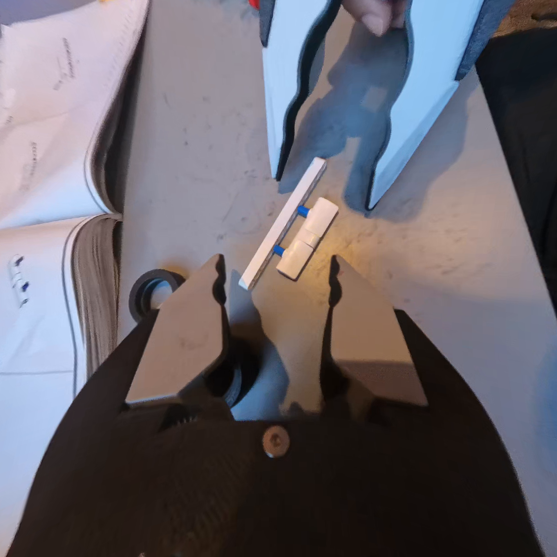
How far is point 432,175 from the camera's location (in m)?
0.147

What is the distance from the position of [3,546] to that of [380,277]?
0.319m

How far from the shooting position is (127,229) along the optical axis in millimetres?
198

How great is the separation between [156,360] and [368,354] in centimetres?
6.5

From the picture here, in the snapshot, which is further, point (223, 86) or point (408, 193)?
point (223, 86)

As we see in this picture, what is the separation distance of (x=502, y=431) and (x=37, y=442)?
28.7 cm

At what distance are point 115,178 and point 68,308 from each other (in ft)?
0.399

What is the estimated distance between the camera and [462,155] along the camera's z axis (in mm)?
145

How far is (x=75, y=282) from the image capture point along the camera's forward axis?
6.36 inches

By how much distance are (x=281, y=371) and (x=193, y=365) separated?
0.091 metres

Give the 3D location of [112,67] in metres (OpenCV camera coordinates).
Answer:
(-0.157, -0.201, 0.222)

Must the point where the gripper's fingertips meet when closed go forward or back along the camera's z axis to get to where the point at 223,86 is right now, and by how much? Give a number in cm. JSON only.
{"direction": "forward", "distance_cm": 4.6}

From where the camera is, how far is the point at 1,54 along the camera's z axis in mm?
275

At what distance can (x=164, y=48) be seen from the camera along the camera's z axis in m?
0.222

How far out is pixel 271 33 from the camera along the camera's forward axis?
0.371ft

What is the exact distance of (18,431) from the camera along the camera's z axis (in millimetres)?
165

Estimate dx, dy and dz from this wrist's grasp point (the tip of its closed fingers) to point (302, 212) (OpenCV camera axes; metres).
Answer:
(0.017, -0.030, 0.007)

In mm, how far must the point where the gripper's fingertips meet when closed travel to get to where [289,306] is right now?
35

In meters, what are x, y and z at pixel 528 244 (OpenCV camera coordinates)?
(0.139, -0.019, 0.130)

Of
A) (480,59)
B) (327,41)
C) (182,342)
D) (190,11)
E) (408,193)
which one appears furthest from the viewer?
(480,59)

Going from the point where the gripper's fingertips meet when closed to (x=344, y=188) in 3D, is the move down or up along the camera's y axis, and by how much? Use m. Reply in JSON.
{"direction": "up", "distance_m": 0.047}

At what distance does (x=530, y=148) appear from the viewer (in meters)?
0.221

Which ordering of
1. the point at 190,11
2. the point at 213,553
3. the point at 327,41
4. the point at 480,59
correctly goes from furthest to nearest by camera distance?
the point at 480,59 → the point at 190,11 → the point at 327,41 → the point at 213,553

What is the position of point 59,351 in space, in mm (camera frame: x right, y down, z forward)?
(-151, 50, 161)

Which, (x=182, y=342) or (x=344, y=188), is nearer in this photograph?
(x=182, y=342)

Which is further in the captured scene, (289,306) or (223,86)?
(223,86)

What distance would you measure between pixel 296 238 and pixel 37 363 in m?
0.200
